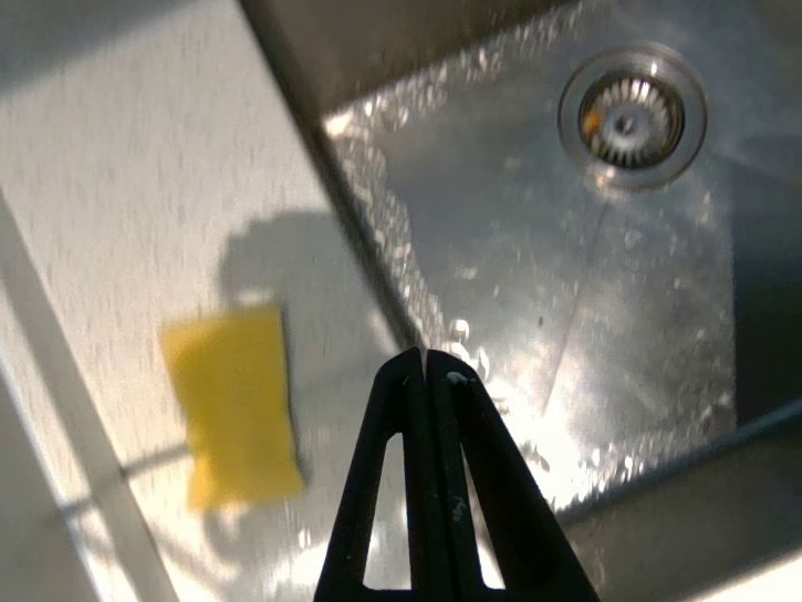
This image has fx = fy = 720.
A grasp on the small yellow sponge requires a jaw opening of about 52 millimetres.
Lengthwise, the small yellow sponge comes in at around 94 millimetres.
